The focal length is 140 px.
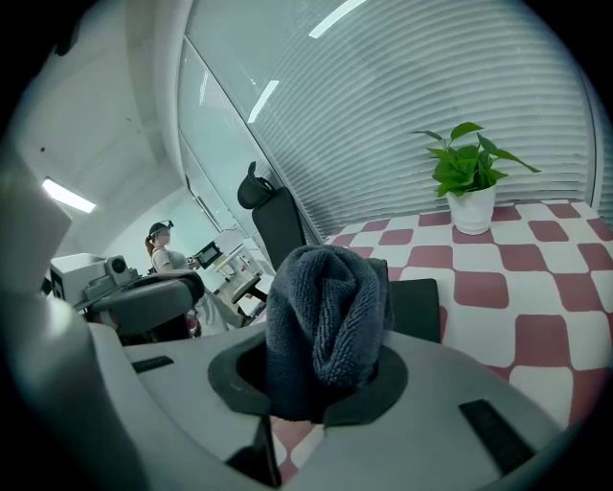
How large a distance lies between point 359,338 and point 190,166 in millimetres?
2575

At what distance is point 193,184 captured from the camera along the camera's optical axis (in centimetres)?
207.8

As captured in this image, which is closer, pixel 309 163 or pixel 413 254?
pixel 413 254

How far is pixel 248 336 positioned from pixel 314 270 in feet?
0.17

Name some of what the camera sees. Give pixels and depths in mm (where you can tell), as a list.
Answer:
- bunched dark grey cloth (326, 321): 60 mm
- person (164, 252)

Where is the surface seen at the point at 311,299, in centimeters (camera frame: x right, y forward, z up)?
(0.2, 6.4, -2.5)

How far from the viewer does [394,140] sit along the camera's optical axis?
0.30 m

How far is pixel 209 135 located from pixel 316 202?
1.02 m

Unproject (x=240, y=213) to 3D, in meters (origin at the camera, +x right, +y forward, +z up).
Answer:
(-0.672, 1.367, 0.320)

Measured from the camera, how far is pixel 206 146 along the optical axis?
944mm

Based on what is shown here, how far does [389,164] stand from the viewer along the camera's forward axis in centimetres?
35.5

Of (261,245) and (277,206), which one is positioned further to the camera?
(261,245)

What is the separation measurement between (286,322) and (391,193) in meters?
0.48

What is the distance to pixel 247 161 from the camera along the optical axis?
2.442ft

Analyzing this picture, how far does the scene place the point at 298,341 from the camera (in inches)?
2.38

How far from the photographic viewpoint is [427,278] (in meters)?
0.20

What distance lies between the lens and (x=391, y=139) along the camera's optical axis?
30.6 cm

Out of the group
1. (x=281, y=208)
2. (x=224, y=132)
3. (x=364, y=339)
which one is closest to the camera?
(x=364, y=339)
